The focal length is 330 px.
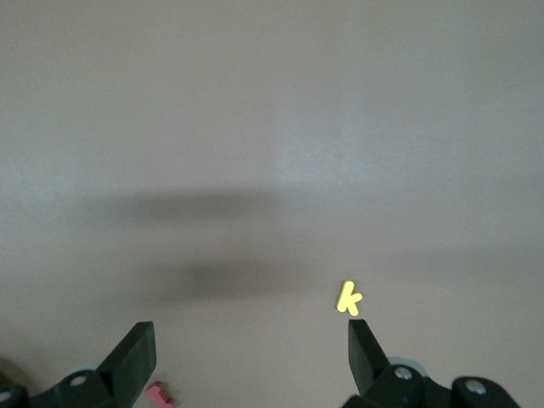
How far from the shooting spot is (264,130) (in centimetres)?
33.4

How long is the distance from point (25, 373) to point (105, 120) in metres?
0.28

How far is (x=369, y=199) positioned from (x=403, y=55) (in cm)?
14.9

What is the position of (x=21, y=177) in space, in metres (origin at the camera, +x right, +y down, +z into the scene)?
(-0.261, -0.029, 0.337)

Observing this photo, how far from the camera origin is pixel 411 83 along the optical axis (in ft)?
1.08

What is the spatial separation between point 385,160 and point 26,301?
1.323 ft

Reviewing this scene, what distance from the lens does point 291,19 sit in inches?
12.87

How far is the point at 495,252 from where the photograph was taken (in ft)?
1.12

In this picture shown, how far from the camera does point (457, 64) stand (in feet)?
1.08

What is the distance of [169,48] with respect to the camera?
1.078 feet

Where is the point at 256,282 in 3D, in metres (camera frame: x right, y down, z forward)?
(-0.018, 0.080, 0.343)

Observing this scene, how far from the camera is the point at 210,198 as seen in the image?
0.34 metres

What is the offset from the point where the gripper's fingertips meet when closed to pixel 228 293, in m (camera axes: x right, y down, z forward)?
(-0.037, 0.032, 0.180)

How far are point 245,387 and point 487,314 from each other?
0.882 ft

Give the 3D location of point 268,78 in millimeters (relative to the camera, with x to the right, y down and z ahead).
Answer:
(-6, -128, 330)

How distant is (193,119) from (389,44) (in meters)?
0.21

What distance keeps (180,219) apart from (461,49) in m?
0.33

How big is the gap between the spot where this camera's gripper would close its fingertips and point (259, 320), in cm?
19.2

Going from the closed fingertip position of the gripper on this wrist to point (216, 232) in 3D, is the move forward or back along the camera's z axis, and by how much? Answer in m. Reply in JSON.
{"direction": "forward", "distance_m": 0.176}

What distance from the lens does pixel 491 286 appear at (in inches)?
13.50

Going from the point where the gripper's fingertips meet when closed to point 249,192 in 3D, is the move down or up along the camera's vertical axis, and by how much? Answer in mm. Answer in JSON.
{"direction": "up", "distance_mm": 73}

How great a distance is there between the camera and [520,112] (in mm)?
332
